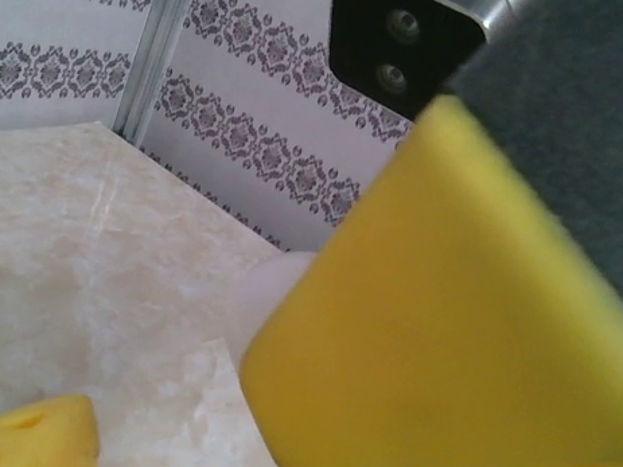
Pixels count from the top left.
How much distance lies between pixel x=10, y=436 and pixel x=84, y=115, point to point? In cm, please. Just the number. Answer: 75.1
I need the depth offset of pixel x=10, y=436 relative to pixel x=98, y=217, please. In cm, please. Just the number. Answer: -48.1
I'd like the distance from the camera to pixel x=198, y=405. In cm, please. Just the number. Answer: 40.3
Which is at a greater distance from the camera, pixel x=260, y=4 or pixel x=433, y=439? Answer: pixel x=260, y=4
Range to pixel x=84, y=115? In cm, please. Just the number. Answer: 73.4
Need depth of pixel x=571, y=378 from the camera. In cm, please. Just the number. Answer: 4.2
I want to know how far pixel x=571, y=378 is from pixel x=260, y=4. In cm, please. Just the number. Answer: 73.5
